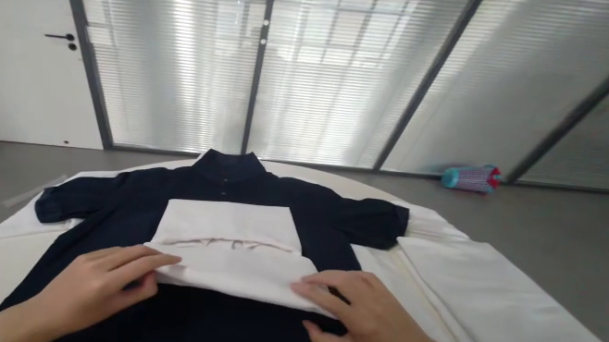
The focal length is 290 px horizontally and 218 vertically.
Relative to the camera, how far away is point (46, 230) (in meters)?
0.366

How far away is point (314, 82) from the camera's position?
712.2 centimetres

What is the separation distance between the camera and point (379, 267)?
46.5 cm

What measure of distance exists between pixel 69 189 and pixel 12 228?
0.449 feet

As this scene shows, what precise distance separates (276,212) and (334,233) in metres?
0.110

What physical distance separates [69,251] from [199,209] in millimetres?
214

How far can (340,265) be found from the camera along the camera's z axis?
18.04 inches

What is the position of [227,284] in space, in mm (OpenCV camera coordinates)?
(-75, 150, 270)

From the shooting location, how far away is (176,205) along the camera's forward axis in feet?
1.584

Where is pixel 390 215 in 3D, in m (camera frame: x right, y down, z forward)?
(0.150, 0.110, 0.582)

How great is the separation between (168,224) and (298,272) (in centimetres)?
22.7

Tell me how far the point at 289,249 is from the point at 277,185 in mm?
239

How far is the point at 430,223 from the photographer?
0.619m

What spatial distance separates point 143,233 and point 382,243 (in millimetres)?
391

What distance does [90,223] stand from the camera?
1.295 ft

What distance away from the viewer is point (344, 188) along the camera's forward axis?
26.47 inches

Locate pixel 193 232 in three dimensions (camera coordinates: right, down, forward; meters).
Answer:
(-0.169, 0.125, 0.419)

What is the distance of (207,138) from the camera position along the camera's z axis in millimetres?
5319
